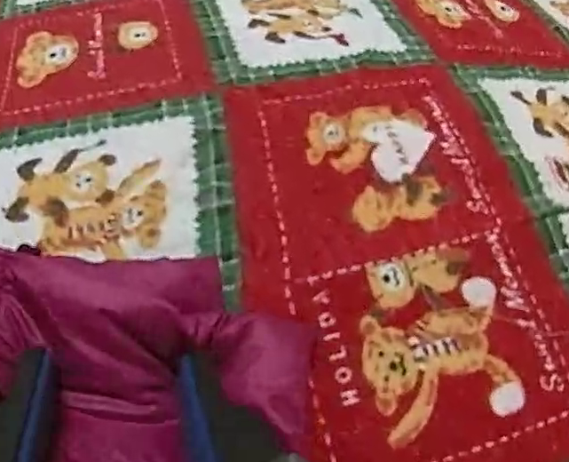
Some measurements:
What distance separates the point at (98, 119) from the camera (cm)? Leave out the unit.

16.7

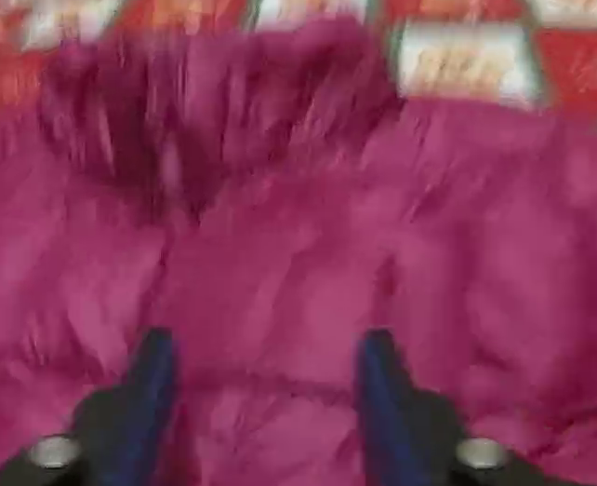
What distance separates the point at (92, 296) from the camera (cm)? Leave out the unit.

19.0

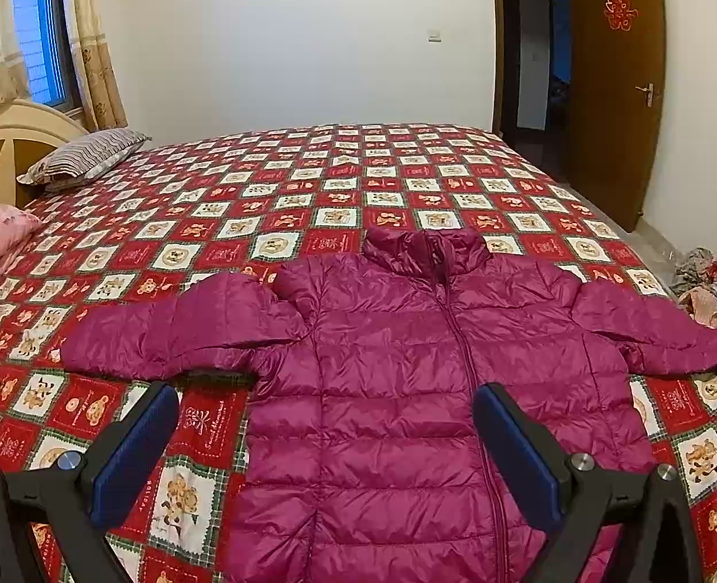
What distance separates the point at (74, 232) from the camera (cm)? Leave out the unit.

65.8

